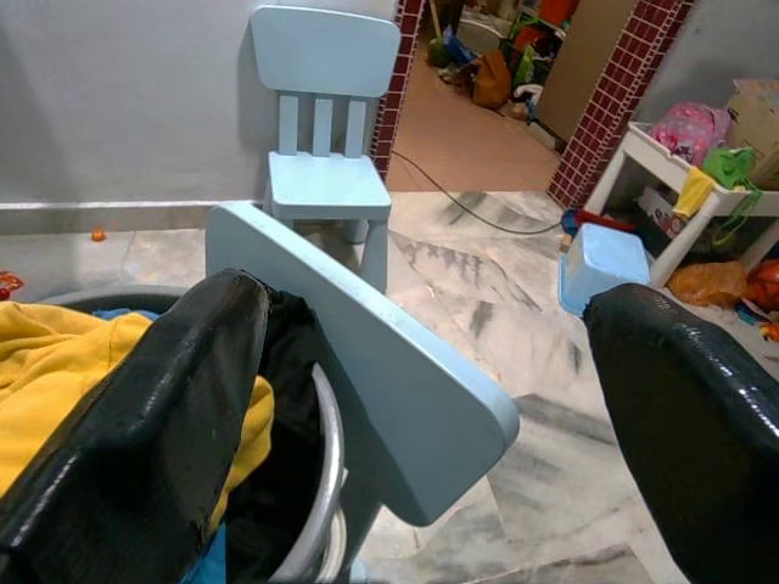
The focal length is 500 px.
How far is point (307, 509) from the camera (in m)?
0.372
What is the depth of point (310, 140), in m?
1.348
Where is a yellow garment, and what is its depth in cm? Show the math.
Location: (699, 183)
Opposite edges: (683, 216), (704, 174)
Size in pixels = √((704 − 683)² + (216 − 174)²) = 47 px
Real size ≈ 13.5 cm
Distance from the camera = focal length × real size ÷ size in pixels = 500 × 13.5 ÷ 47 = 143.6 cm
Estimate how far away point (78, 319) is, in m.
0.371
